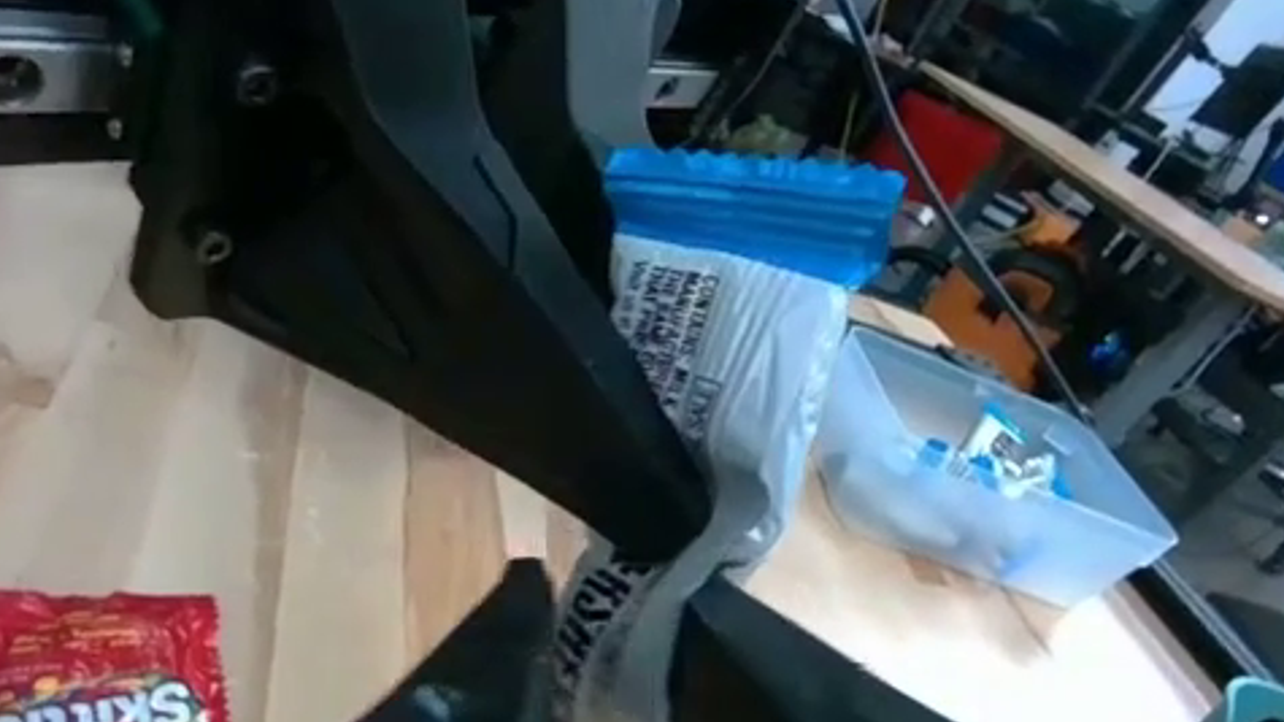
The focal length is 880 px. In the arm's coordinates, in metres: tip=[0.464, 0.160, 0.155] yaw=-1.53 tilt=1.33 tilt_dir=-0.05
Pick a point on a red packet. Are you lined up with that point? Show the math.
Red packet: at (60, 690)
Where the gripper would land, going straight down: (627, 607)
Offset right in the image: about -0.092 m
Offset up in the image: about 0.075 m (as if seen from straight overhead; perspective puts the point's pixel below the landing spot)
Image right, in the arm's axes = (cos(yaw), sin(yaw)) = (cos(-1.53), sin(-1.53)) = (0.041, -0.999)
Image up, in the arm's axes = (-sin(yaw), cos(yaw)) = (0.999, 0.041)
Move = offset right * image right + offset up * image up = -0.092 * (0.041, -0.999) + 0.075 * (0.999, 0.041) = (0.071, 0.095) m
Target = tip + move = (0.464, 0.160) + (0.071, 0.095) = (0.535, 0.255) m
Length of the move = sqrt(0.071^2 + 0.095^2) = 0.119 m
Lined up (within 0.02 m)? 0.119 >= 0.02, so no
